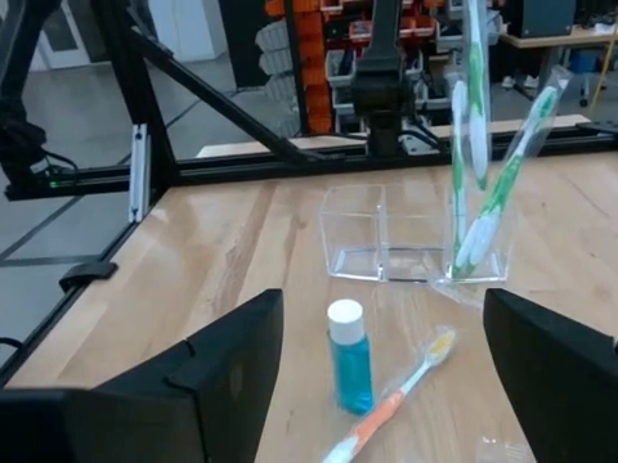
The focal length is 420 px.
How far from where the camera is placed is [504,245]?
0.43 metres

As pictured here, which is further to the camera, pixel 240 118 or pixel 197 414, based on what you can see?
pixel 240 118

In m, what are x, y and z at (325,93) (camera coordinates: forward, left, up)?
(2.483, -0.099, 0.821)

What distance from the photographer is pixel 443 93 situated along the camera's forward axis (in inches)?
84.02

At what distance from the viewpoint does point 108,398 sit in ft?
0.14

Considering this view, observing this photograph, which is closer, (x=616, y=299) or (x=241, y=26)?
(x=616, y=299)

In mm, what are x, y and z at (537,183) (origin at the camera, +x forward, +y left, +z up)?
(543, -311, 66)

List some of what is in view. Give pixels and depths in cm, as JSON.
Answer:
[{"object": "orange-handled brush", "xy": [384, 412], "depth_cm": 28.7}]

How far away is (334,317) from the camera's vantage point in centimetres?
25.6

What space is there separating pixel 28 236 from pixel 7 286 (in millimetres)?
458

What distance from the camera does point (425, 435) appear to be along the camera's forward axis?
27.1 centimetres

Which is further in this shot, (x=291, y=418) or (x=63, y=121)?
(x=63, y=121)

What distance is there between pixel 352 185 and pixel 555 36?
185.4 cm

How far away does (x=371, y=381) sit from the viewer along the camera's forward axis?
11.33 inches

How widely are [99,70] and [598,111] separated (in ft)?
18.09

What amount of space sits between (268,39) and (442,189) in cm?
219.9

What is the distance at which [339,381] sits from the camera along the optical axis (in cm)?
28.6

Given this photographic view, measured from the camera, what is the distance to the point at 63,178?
726mm
